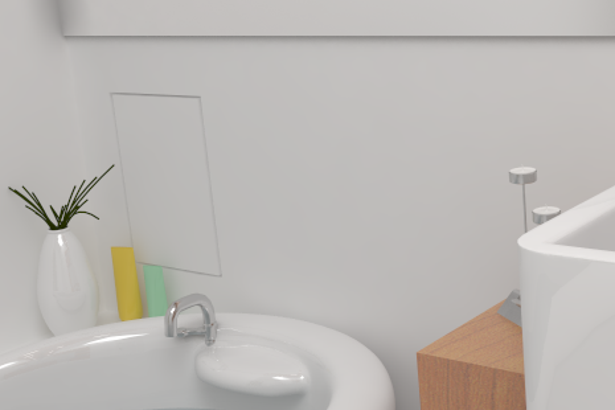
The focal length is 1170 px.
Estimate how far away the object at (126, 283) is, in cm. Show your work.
Edge pixels: (122, 246), (131, 320)
Real size ≈ 14.3 cm
Size in pixels = √((131 − 122)² + (320 − 246)²) = 75 px
Depth = focal length × real size / size in pixels = 1170 × 14.3 / 75 = 223.1 cm
